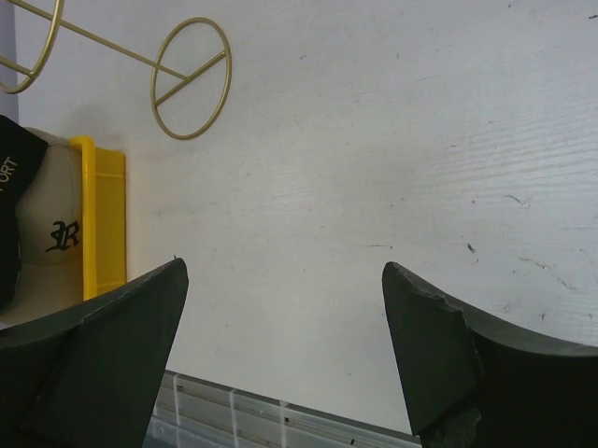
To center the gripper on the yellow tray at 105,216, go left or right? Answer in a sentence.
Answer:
In the photo, the yellow tray at 105,216 is found to the left of the gripper.
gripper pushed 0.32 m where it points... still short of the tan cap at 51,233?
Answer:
No
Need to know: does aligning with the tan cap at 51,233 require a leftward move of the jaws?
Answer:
Yes
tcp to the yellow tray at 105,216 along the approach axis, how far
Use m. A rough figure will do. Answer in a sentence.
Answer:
Counting only the direction the gripper points, the yellow tray at 105,216 is ahead of the jaw tips by 0.24 m.
